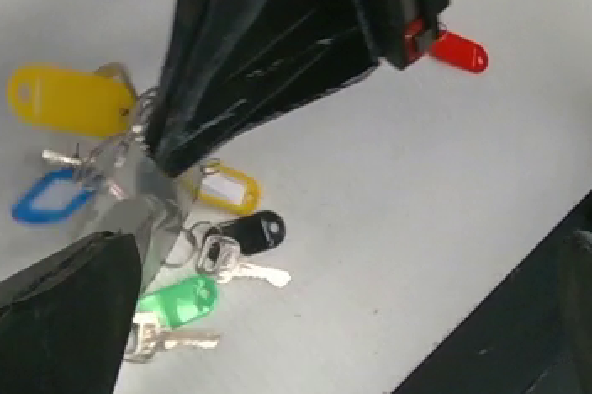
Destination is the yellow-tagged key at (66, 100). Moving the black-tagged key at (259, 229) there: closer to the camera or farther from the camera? closer
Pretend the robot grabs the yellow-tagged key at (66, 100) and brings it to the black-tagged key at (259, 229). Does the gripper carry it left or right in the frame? right
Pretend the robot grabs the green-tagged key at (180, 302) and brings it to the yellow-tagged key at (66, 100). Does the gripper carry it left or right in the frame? left
